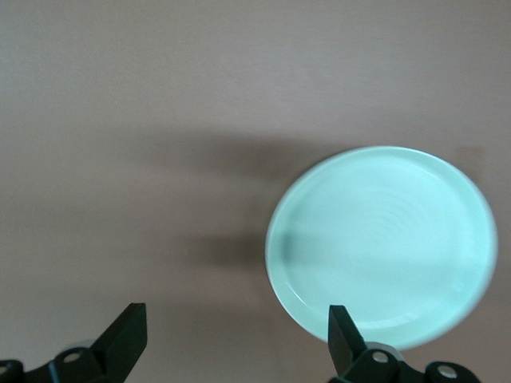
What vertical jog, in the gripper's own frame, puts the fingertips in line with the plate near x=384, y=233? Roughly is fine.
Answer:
up: 2 centimetres
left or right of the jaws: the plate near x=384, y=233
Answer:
right
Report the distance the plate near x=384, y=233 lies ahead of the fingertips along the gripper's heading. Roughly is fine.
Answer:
10 centimetres
